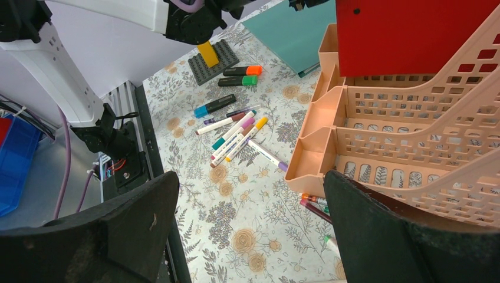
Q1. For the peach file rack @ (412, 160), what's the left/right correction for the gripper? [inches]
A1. right by 9.5

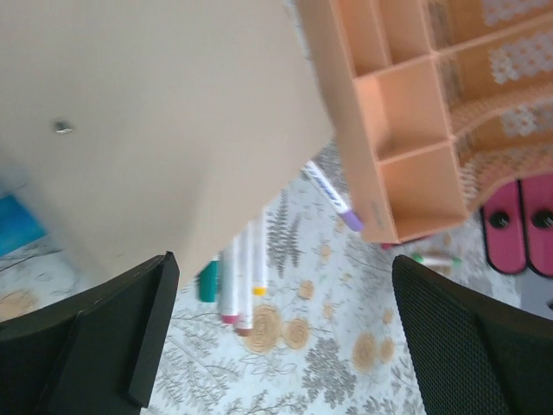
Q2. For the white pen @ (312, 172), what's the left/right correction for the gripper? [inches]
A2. right by 1.0

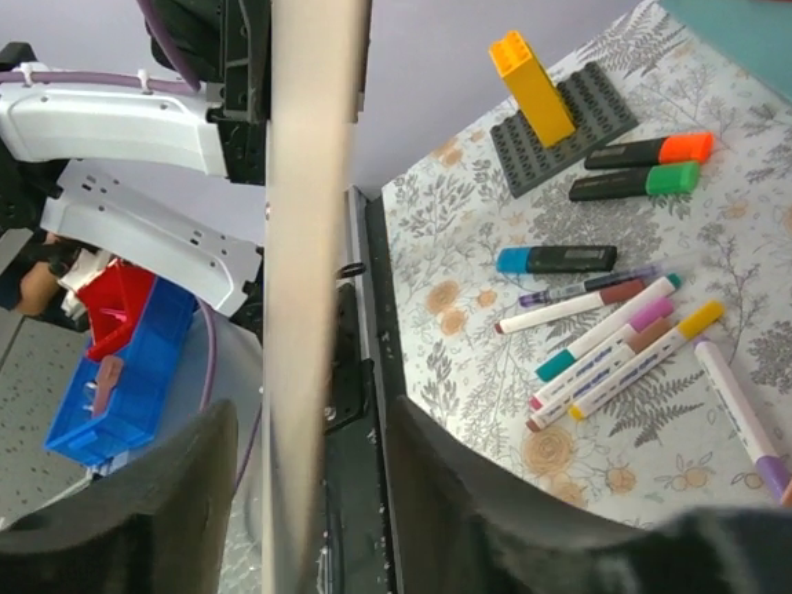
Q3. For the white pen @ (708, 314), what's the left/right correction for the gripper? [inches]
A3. right by 10.6

